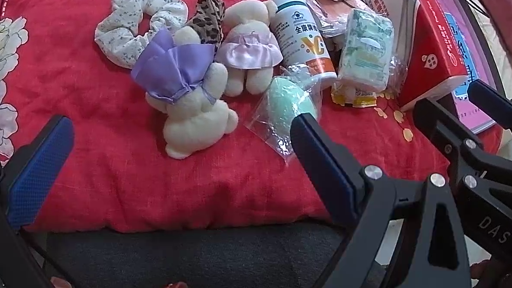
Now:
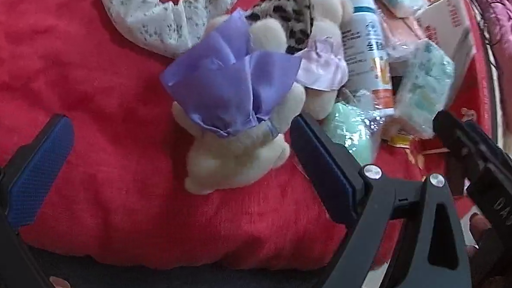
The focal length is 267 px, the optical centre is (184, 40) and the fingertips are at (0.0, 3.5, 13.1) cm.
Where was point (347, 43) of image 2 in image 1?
[280, 34]
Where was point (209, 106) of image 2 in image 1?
[156, 84]
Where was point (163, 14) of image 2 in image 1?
[135, 43]
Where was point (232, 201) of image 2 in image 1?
[203, 159]
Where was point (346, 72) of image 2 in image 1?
[278, 54]
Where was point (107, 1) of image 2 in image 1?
[100, 43]
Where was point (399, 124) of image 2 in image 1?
[351, 86]
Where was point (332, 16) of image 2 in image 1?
[259, 16]
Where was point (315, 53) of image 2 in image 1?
[245, 45]
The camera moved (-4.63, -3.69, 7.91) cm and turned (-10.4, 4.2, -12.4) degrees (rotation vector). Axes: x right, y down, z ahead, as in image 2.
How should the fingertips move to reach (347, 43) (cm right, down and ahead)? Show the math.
In image 1: (280, 34)
Lens distortion: too large to triangulate
Depth by eye ≈ 18.4 cm
Right of the camera ≈ 13.0 cm
Down from the camera ≈ 0.3 cm
From the fingertips = (right, down, depth) - fingertips = (13.0, 0.3, 18.4) - (0.0, 3.5, 13.1) = (13.0, -3.2, 5.3) cm
Is that point where the fingertips would close? no
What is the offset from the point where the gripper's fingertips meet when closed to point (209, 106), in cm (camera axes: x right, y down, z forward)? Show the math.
In image 1: (156, 84)
Lens distortion: small
Without the rotation = (156, 84) rotated by (10.4, -4.2, 12.4) degrees = (133, 27)
Shift in y = 27 - 106 = -79 px
Pixels from centre = 27 - 40 = -13 px
Depth = (focal length × move down - pixels from centre × move ahead) / shift = (267 × (-3.69) - (-13) × 7.91) / (-79) = (-985.23 - (-102.83)) / (-79) = -882.4 / (-79) = 11.2 cm
Right of the camera = (x - centre x) × depth / focal length = (209 - 184) × 11.2 / 267 = 1.0 cm
Down from the camera = (y - centre y) × depth / focal length = (106 - 40) × 11.2 / 267 = 2.8 cm
From the fingertips = (right, down, depth) - fingertips = (1.0, 2.8, 11.2) - (0.0, 3.5, 13.1) = (1.0, -0.7, -1.9) cm
Is that point where the fingertips would close? maybe
